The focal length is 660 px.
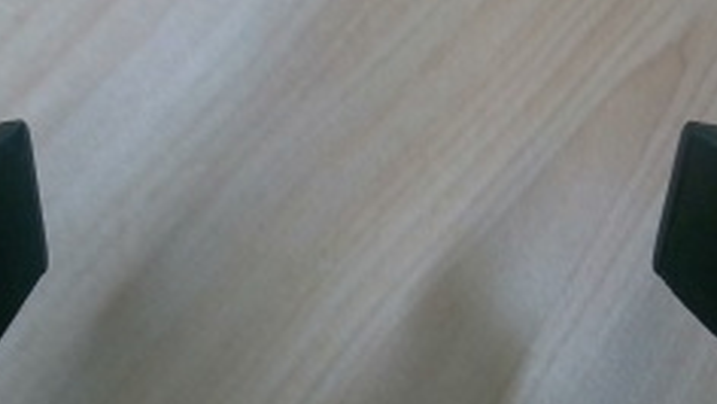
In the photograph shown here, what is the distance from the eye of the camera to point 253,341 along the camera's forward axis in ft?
0.377

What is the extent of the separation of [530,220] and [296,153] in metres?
0.047

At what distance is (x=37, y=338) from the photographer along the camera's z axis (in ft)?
0.356

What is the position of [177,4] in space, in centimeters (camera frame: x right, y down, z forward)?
(-3.8, -4.1, 13.3)

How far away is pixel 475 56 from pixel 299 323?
0.067m

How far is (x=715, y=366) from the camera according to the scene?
128 mm

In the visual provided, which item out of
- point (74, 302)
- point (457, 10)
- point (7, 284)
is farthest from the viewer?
point (457, 10)

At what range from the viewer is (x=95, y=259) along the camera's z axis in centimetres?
11.4

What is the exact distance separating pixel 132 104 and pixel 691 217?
0.314ft

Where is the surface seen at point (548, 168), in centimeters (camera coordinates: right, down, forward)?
(3.8, -0.7, 13.5)

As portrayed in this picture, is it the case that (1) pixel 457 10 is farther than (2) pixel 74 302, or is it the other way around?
(1) pixel 457 10

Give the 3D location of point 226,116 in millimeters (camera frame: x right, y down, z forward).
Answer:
(-26, -17, 127)

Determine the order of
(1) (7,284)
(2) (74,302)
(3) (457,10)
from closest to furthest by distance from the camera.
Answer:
(1) (7,284)
(2) (74,302)
(3) (457,10)

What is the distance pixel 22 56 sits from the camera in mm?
123

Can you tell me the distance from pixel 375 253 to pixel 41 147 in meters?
0.065

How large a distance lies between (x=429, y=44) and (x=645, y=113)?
0.157 feet

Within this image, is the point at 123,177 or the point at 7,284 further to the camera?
the point at 123,177

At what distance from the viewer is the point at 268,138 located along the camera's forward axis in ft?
0.416

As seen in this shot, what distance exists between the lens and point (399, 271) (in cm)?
12.3

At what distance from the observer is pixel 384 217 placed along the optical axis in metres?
0.126

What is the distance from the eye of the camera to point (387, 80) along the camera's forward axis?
0.135m

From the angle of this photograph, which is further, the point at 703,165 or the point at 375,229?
the point at 375,229
